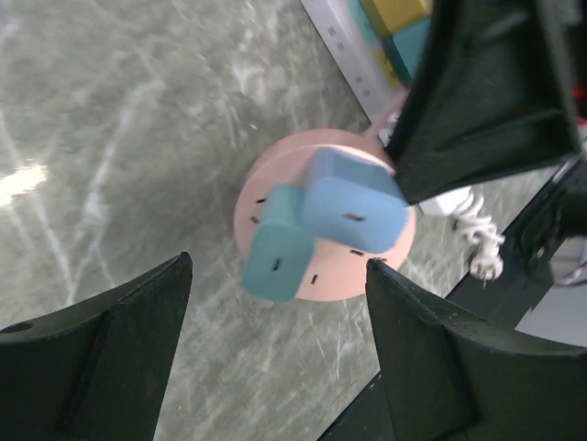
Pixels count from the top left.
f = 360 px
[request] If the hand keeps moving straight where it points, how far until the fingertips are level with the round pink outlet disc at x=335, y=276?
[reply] 2.1 cm
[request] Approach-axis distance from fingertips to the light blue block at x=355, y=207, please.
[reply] 1.6 cm
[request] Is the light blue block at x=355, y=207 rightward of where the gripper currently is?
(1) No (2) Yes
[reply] 2
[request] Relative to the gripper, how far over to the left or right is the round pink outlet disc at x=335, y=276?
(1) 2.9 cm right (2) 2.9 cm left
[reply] 1
